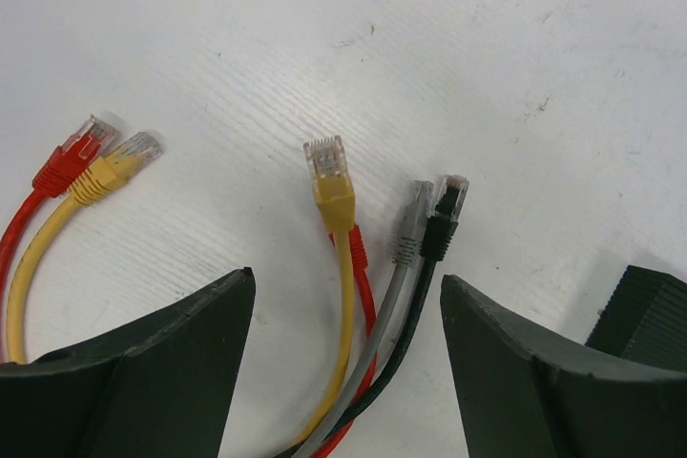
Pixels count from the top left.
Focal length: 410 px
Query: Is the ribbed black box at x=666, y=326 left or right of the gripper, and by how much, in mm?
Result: 164 right
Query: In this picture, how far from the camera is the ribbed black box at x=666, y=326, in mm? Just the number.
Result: 211
